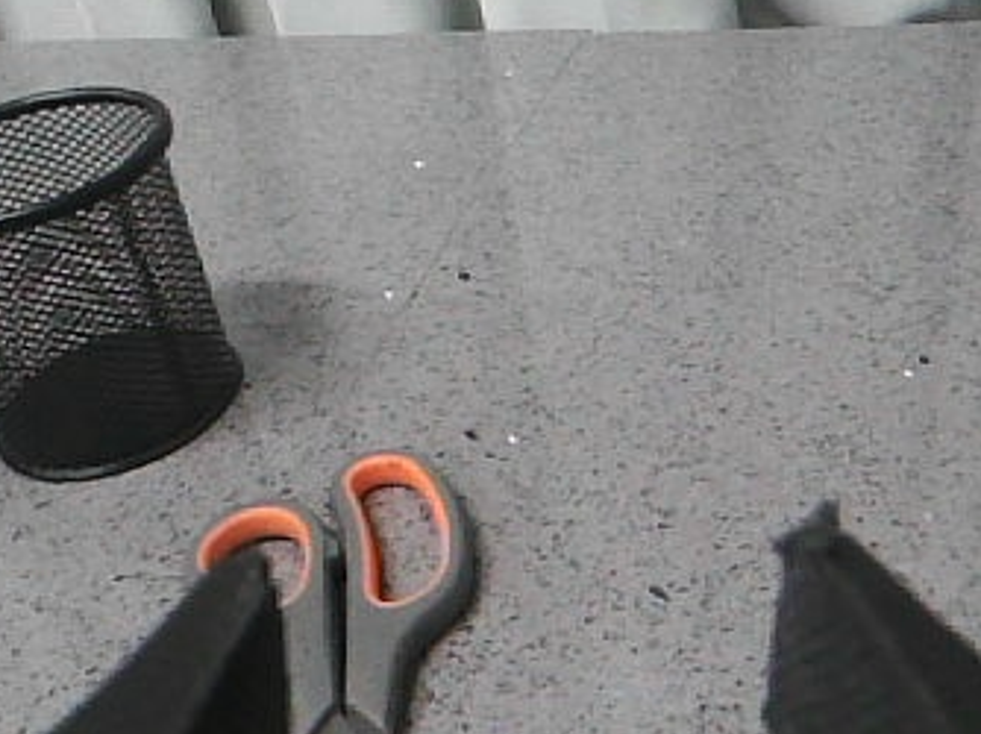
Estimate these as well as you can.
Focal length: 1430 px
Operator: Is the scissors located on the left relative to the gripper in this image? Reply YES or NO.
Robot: YES
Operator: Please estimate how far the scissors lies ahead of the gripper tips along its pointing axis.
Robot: 20.8 centimetres
